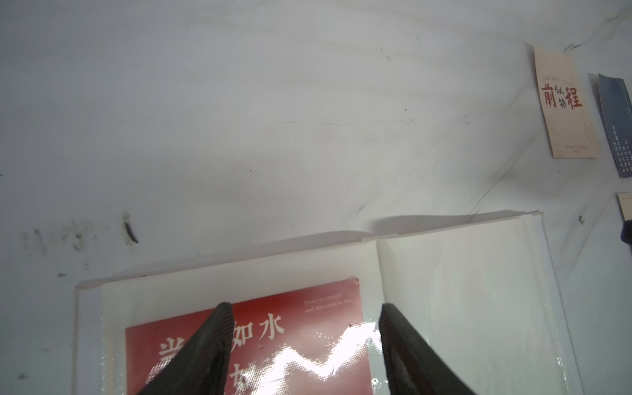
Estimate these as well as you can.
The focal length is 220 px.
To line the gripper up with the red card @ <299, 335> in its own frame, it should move 1 cm to the left and 6 cm down.
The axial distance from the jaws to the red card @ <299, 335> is 3 cm.
